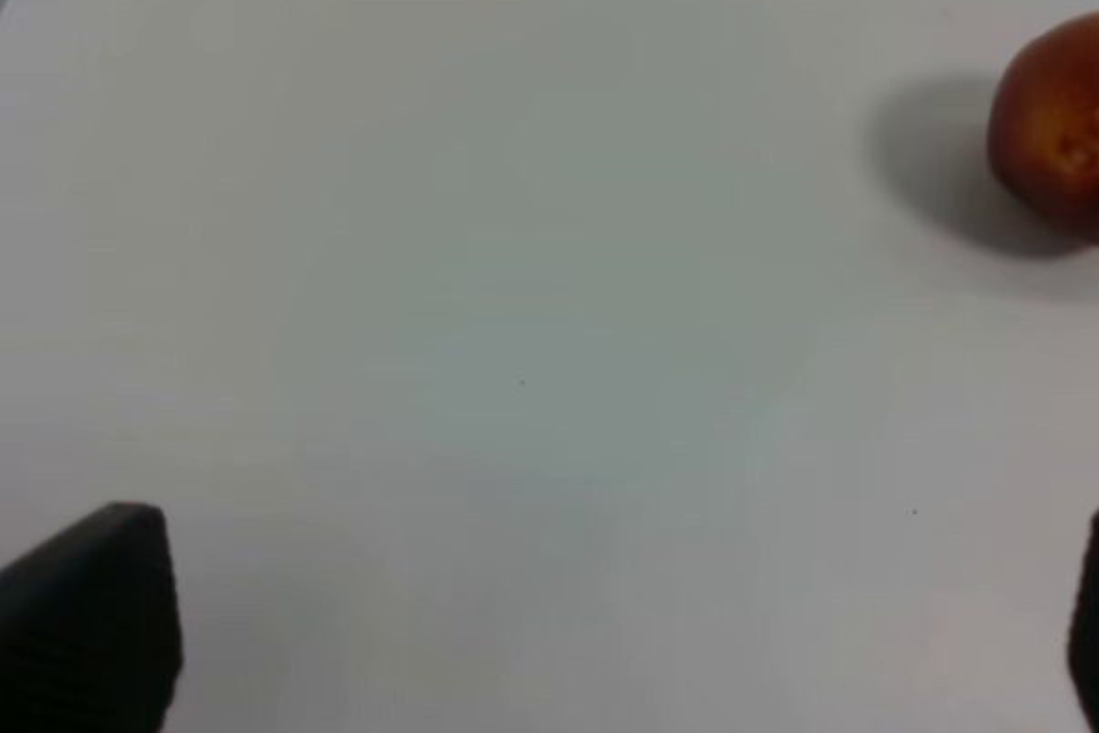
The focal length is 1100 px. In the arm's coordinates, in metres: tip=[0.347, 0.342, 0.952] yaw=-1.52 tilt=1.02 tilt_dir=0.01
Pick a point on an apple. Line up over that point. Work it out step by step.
Apple: pixel (1083, 126)
Going straight down, the gripper lands: below the image
Offset right in the image: about 0.160 m
Offset up in the image: about 0.199 m
Image right, in the arm's axes = (cos(yaw), sin(yaw)) = (cos(-1.52), sin(-1.52)) = (0.051, -0.999)
Image up, in the arm's axes = (-sin(yaw), cos(yaw)) = (0.999, 0.051)
Move = offset right * image right + offset up * image up = 0.160 * (0.051, -0.999) + 0.199 * (0.999, 0.051) = (0.207, -0.150) m
New position = tip + move = (0.347, 0.342) + (0.207, -0.150) = (0.554, 0.192) m
Distance to move = sqrt(0.207^2 + (-0.150)^2) = 0.256 m
Lined up before moving (within 0.02 m)? 0.256 >= 0.02, so no
